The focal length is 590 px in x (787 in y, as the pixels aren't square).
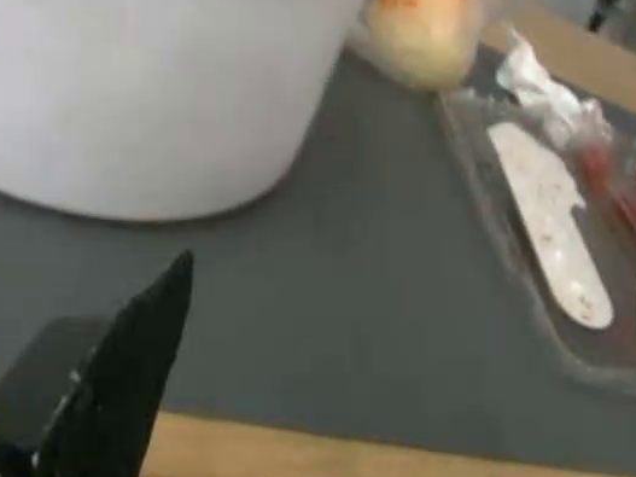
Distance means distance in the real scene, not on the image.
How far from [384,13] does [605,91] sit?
0.386m

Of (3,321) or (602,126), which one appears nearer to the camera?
(3,321)

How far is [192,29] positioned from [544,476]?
162 millimetres

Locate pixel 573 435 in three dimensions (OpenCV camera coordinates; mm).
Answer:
(102, 59, 224)

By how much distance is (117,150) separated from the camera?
0.189 m

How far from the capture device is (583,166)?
41.6 cm

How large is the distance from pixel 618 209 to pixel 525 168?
7.7cm

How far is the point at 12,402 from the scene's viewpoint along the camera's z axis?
84mm

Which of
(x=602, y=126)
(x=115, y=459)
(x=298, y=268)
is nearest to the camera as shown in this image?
(x=115, y=459)

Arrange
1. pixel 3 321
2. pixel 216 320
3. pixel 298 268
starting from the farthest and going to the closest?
pixel 298 268 → pixel 216 320 → pixel 3 321

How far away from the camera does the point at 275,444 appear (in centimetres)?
17.4

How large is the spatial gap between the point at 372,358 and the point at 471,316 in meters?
0.063

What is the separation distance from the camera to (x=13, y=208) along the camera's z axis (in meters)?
0.200

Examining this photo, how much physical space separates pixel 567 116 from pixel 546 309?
0.219 meters

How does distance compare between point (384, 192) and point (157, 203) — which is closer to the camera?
point (157, 203)

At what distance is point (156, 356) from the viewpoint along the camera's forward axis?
0.112 meters

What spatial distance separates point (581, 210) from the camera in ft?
1.201

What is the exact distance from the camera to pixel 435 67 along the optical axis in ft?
1.315

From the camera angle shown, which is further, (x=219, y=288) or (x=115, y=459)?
(x=219, y=288)

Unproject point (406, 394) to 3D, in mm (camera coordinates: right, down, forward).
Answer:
(32, 42, 207)

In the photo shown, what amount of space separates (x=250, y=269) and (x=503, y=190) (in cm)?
19.3

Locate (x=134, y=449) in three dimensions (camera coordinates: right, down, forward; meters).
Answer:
(-0.032, 0.028, 0.105)

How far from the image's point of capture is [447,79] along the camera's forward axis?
408 millimetres
